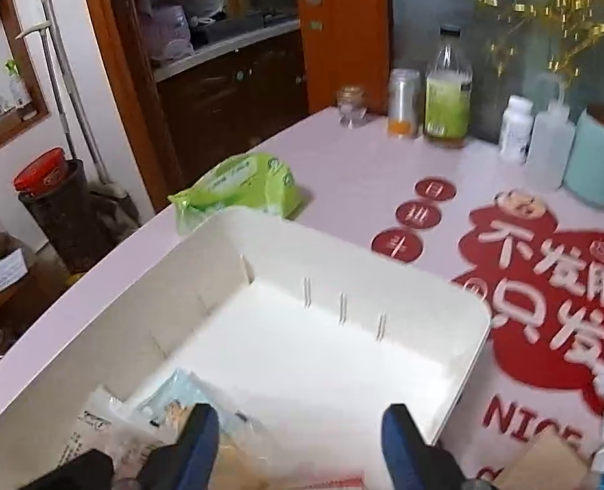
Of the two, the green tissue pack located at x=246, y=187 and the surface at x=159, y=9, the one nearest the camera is the green tissue pack located at x=246, y=187.
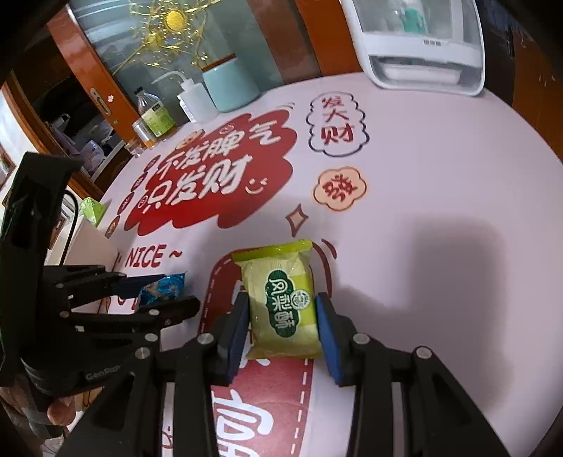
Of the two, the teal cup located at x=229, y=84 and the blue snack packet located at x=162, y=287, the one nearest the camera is the blue snack packet.
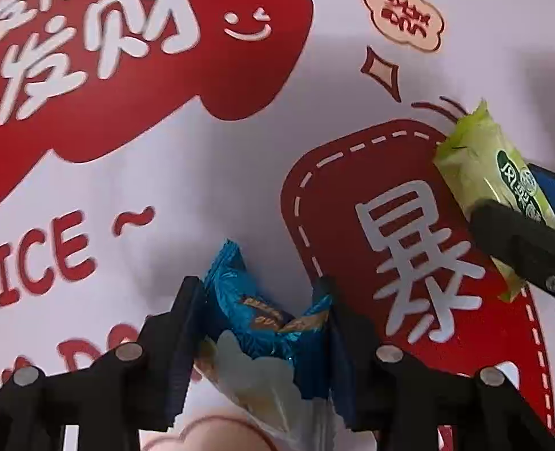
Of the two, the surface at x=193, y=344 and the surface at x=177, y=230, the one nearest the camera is the surface at x=193, y=344.
